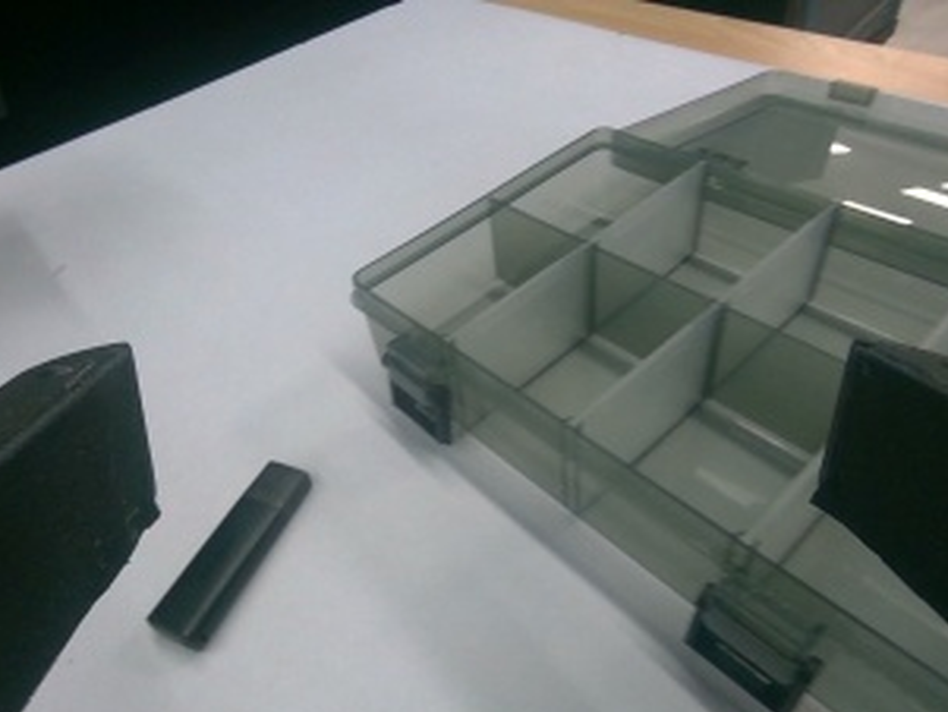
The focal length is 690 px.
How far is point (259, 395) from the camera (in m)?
0.256
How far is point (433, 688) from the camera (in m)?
0.173
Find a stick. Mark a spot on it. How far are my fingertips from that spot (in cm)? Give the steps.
Where the fingertips would meet: at (491, 417), depth: about 11.2 cm
Stick: at (231, 552), depth: about 19.9 cm
Ahead = object depth - fingertip depth = 19.9 - 11.2 = 8.7 cm
Right of the fingertips: about -6.9 cm
Down from the fingertips: about 4.5 cm
Total distance = sqrt(ahead^2 + right^2 + down^2) = sqrt(8.7^2 + (-6.9)^2 + 4.5^2) = 12.0 cm
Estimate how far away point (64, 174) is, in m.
0.415
